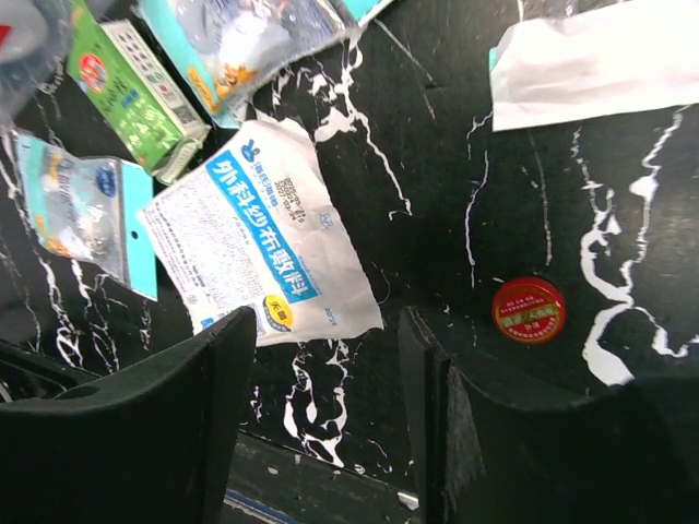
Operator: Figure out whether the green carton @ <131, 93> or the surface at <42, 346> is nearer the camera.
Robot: green carton @ <131, 93>
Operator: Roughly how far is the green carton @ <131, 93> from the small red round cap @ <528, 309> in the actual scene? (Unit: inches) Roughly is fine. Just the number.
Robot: 7
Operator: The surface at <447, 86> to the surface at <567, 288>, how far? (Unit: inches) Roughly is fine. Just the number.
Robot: 3
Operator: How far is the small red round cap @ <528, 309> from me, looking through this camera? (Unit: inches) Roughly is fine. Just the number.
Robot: 6
